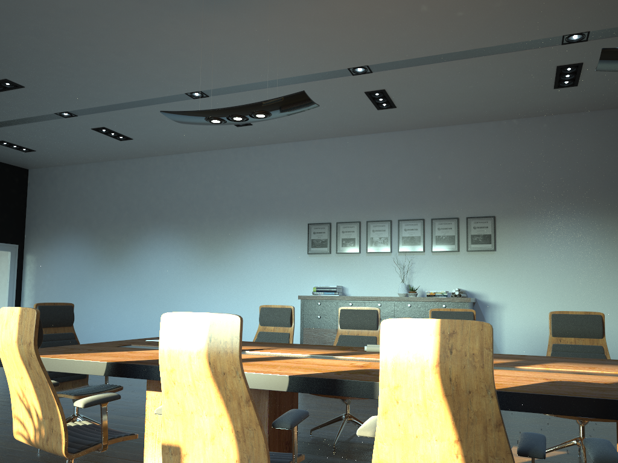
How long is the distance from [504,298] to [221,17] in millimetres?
5023

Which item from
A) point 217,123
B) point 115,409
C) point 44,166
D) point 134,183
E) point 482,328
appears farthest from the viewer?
point 44,166

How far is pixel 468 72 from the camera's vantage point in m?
5.92

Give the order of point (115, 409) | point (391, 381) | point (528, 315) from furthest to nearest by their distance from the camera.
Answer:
point (528, 315)
point (115, 409)
point (391, 381)

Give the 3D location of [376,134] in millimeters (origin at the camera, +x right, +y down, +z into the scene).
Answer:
(1031, -1847, 8120)

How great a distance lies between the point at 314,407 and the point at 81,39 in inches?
177

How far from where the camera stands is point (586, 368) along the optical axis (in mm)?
3189

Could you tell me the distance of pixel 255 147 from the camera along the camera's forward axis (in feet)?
29.2

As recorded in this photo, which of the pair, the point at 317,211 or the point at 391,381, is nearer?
the point at 391,381

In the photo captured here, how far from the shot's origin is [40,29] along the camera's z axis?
510 cm

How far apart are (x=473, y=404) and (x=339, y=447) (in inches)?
105

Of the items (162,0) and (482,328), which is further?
(162,0)

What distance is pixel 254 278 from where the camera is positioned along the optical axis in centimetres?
870

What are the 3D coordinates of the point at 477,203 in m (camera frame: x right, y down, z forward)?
(2.36, -0.74, 7.49)

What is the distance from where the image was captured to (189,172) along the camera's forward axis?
9346mm

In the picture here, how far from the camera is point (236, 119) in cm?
401

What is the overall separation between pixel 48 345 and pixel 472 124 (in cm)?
609

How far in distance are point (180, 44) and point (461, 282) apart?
15.6 feet

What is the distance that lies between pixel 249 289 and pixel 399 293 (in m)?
2.54

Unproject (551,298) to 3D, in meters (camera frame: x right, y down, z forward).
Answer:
(3.20, 0.56, 7.04)

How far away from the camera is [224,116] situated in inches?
156

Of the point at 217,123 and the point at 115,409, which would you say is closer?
the point at 217,123

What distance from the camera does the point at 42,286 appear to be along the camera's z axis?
410 inches
